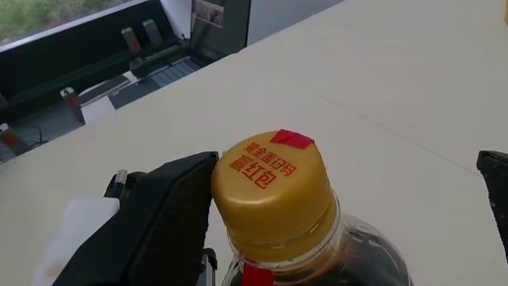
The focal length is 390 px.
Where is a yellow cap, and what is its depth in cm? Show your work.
Pixel: (271, 191)
Edges: (252, 136), (296, 256)
Apparent span = sqrt((296 - 252)**2 + (256 - 136)**2) = 128 px
True span ~ 3.0 cm
Distance = focal length * true span / apparent span = 390 * 3.0 / 128 = 9.1 cm
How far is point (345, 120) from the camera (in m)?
0.412
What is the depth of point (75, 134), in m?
0.530
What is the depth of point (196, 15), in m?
1.007
